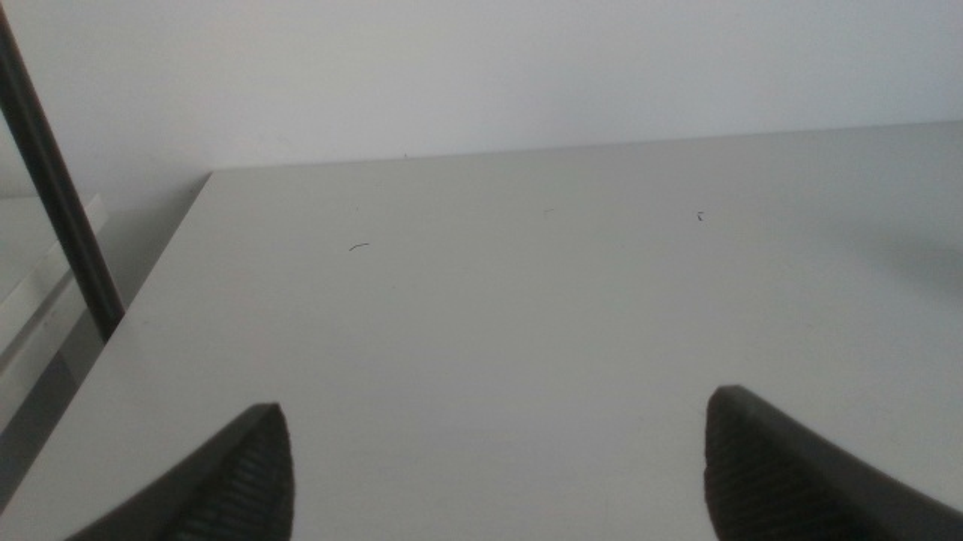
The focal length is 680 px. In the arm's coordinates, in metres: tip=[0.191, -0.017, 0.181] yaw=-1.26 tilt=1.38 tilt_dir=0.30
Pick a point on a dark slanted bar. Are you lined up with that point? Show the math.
Dark slanted bar: pixel (56, 172)
Going straight down, the gripper lands: below the picture
Gap right in the picture ≈ -0.247 m
Gap up in the picture ≈ 0.287 m
Picture right, in the arm's axes = (cos(yaw), sin(yaw)) = (cos(-1.26), sin(-1.26)) = (0.306, -0.952)
Picture up, in the arm's axes = (-sin(yaw), cos(yaw)) = (0.952, 0.306)
Move = gap right × picture right + gap up × picture up = -0.247 × (0.306, -0.952) + 0.287 × (0.952, 0.306) = (0.198, 0.323) m
Target = tip + move = (0.191, -0.017) + (0.198, 0.323) = (0.389, 0.306) m
Length of the move = √(0.198² + 0.323²) = 0.379 m
Lined up (within 0.02 m)? 0.379 ≥ 0.02, so no
